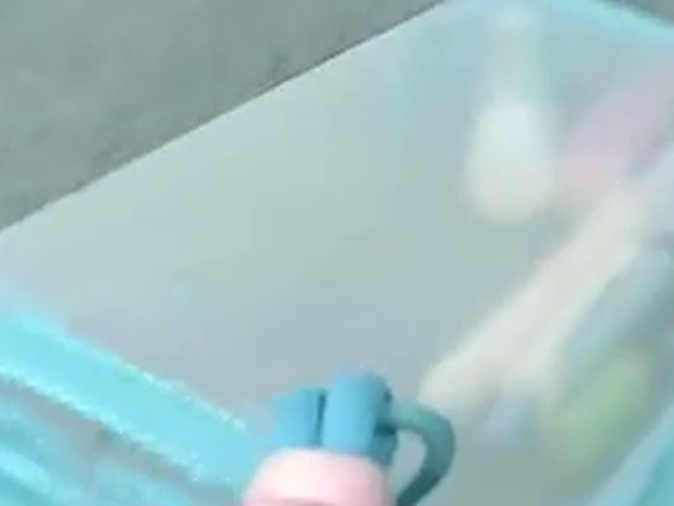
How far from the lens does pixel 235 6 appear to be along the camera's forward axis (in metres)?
0.360

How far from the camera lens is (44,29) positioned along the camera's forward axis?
15.05 inches

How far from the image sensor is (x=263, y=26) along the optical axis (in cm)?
35.1

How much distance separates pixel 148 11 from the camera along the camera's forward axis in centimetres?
37.2
